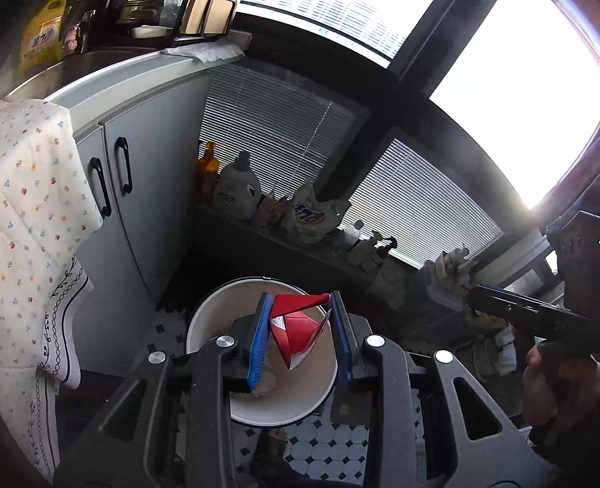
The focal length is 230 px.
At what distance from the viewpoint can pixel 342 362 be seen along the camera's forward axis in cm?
7.2

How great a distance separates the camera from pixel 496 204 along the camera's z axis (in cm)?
64.2

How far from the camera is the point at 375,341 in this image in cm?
7.3

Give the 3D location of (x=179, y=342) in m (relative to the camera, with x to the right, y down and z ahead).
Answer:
(-0.508, 0.431, 0.808)

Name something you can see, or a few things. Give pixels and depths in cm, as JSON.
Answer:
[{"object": "red carton", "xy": [296, 330], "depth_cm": 11.6}, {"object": "bin", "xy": [210, 319], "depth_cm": 34.9}]

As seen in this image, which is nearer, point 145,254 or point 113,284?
point 113,284

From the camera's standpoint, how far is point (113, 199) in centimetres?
31.1

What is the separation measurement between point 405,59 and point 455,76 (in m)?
0.148

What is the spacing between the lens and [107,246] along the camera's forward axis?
1.101 feet

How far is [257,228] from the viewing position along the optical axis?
833mm

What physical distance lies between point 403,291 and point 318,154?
696 millimetres

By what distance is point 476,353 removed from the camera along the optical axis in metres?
1.117

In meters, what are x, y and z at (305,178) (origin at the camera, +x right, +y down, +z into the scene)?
(0.022, -0.215, 0.785)

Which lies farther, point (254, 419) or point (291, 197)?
point (291, 197)

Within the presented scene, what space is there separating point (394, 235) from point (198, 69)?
0.871 metres

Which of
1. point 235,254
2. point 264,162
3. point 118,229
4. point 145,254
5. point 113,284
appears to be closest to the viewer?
point 118,229

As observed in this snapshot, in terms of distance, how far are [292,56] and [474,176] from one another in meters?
0.689

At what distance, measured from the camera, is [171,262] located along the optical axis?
2.604 ft
